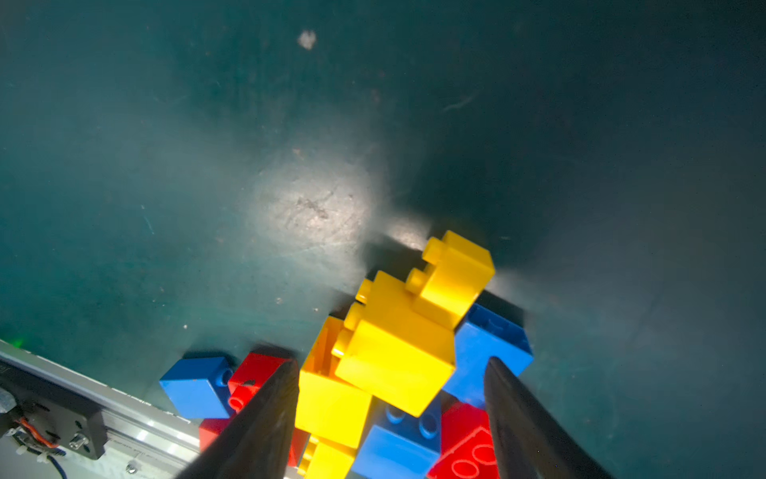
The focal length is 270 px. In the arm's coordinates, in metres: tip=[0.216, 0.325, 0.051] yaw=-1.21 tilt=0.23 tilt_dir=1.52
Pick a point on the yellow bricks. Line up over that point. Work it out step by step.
Yellow bricks: pixel (394, 352)
Where the gripper would land: (386, 352)
Offset right in the picture ≈ 0.004 m
Offset up in the picture ≈ 0.001 m
Picture right, in the arm's axes = (cos(yaw), sin(yaw)) = (cos(-1.21), sin(-1.21)) = (0.353, -0.936)
Picture up, in the arm's axes = (-sin(yaw), cos(yaw)) = (0.936, 0.353)
Move = offset right × picture right + offset up × picture up = 0.004 × (0.353, -0.936) + 0.001 × (0.936, 0.353) = (0.002, -0.003) m
Goal = tip + move = (0.216, 0.325) + (0.002, -0.003) = (0.218, 0.322) m
Distance to move = √(0.002² + (-0.003)²) = 0.004 m
Lined up to begin with (within 0.02 m)? 0.004 < 0.02, so yes
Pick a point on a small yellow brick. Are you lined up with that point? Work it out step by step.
Small yellow brick: pixel (456, 278)
Where the gripper would land: (386, 352)
Offset right in the picture ≈ 0.025 m
Offset up in the picture ≈ 0.025 m
Picture right, in the arm's axes = (cos(yaw), sin(yaw)) = (cos(-1.21), sin(-1.21)) = (0.353, -0.936)
Picture up, in the arm's axes = (-sin(yaw), cos(yaw)) = (0.936, 0.353)
Move = offset right × picture right + offset up × picture up = 0.025 × (0.353, -0.936) + 0.025 × (0.936, 0.353) = (0.032, -0.015) m
Goal = tip + move = (0.216, 0.325) + (0.032, -0.015) = (0.248, 0.310) m
Distance to move = √(0.032² + (-0.015)²) = 0.035 m
Lined up (within 0.02 m)? 0.035 ≥ 0.02, so no
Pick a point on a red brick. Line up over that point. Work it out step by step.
Red brick: pixel (468, 448)
Where the gripper would land: (386, 352)
Offset right in the picture ≈ 0.039 m
Offset up in the picture ≈ -0.061 m
Picture right, in the arm's axes = (cos(yaw), sin(yaw)) = (cos(-1.21), sin(-1.21)) = (0.353, -0.936)
Picture up, in the arm's axes = (-sin(yaw), cos(yaw)) = (0.936, 0.353)
Move = offset right × picture right + offset up × picture up = 0.039 × (0.353, -0.936) + (-0.061) × (0.936, 0.353) = (-0.043, -0.058) m
Goal = tip + move = (0.216, 0.325) + (-0.043, -0.058) = (0.173, 0.267) m
Distance to move = √((-0.043)² + (-0.058)²) = 0.072 m
Lined up to begin with (within 0.02 m)? 0.072 ≥ 0.02, so no
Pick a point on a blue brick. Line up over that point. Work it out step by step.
Blue brick: pixel (491, 348)
Where the gripper would land: (386, 352)
Offset right in the picture ≈ 0.042 m
Offset up in the picture ≈ -0.005 m
Picture right, in the arm's axes = (cos(yaw), sin(yaw)) = (cos(-1.21), sin(-1.21)) = (0.353, -0.936)
Picture up, in the arm's axes = (-sin(yaw), cos(yaw)) = (0.936, 0.353)
Move = offset right × picture right + offset up × picture up = 0.042 × (0.353, -0.936) + (-0.005) × (0.936, 0.353) = (0.010, -0.041) m
Goal = tip + move = (0.216, 0.325) + (0.010, -0.041) = (0.226, 0.284) m
Distance to move = √(0.010² + (-0.041)²) = 0.042 m
Lined up to begin with (within 0.02 m)? 0.042 ≥ 0.02, so no
